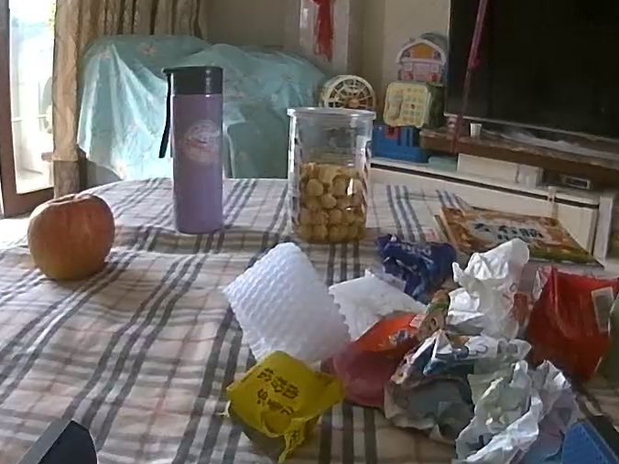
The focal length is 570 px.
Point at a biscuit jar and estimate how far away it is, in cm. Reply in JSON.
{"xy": [329, 175], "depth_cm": 62.5}
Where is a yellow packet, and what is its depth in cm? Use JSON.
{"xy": [283, 394], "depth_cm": 29.0}
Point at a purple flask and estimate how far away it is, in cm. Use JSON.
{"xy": [196, 152], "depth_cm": 63.1}
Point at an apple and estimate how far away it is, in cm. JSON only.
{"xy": [70, 234], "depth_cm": 49.7}
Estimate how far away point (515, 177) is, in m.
1.945
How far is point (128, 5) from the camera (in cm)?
246.7
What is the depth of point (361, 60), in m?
2.502
